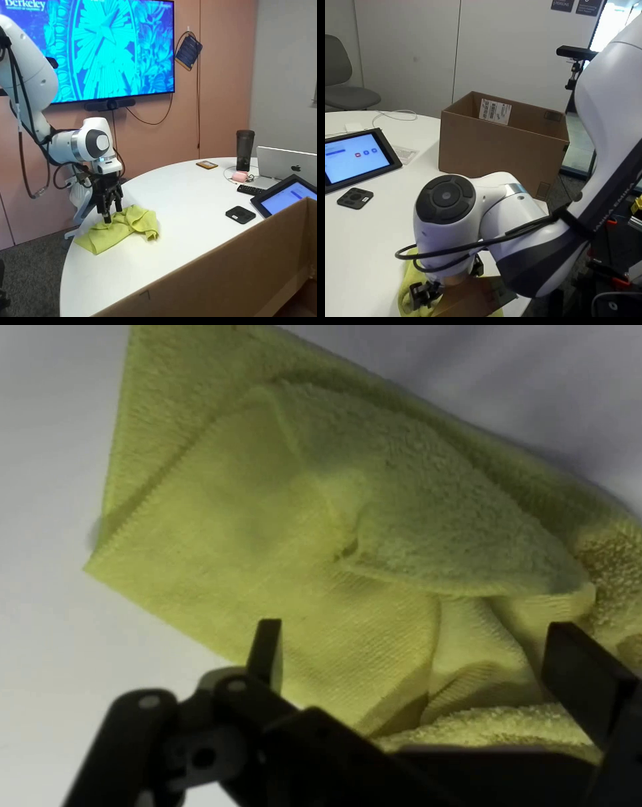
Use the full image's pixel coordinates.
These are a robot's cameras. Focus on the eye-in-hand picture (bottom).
Is the spot at (192, 370) or the rumpled yellow-green cloth at (361, 607) the nearer one? The spot at (192, 370)
The spot at (504, 511) is how far from the camera? 17 centimeters
How far back from the lens is the spot at (571, 564)? 17 centimeters
